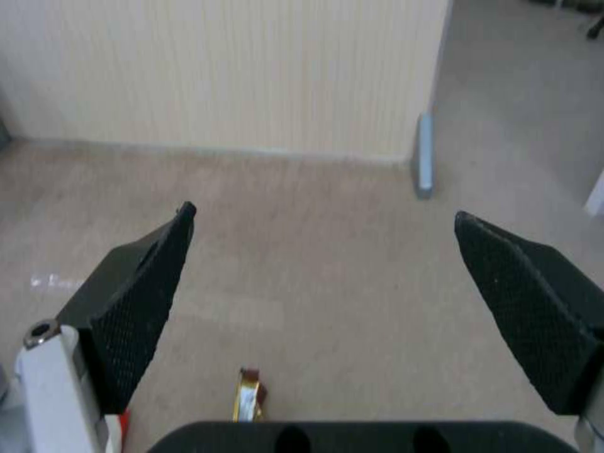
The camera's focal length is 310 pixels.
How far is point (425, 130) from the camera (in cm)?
79.9
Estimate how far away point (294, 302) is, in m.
0.570
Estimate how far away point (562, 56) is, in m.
1.539
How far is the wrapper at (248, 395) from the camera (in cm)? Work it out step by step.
True size ~ 4.0 cm
Opposite edges: (236, 394), (265, 398)
Size in pixels = sqrt((265 - 236)**2 + (398 - 394)**2) = 29 px
Depth = focal length * true size / size in pixels = 310 * 4.0 / 29 = 42.8 cm
